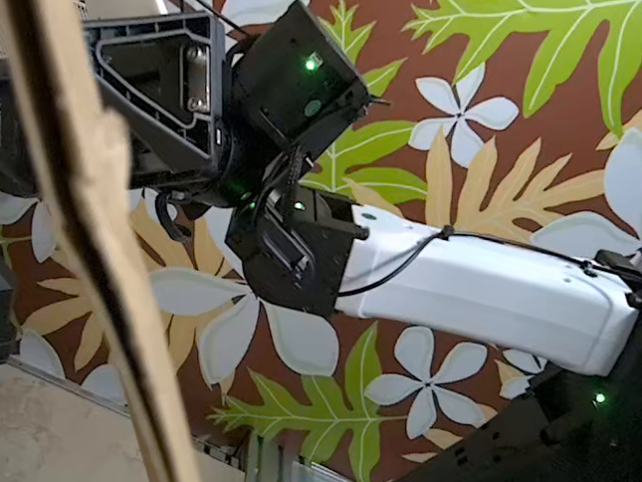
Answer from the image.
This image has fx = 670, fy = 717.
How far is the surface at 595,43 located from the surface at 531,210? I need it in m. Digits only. 0.163
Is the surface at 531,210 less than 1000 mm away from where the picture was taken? yes
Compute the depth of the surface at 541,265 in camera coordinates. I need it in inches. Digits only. 17.9
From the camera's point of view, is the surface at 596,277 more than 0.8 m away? no
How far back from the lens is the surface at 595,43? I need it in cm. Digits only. 69.8
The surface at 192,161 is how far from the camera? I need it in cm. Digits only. 29.9
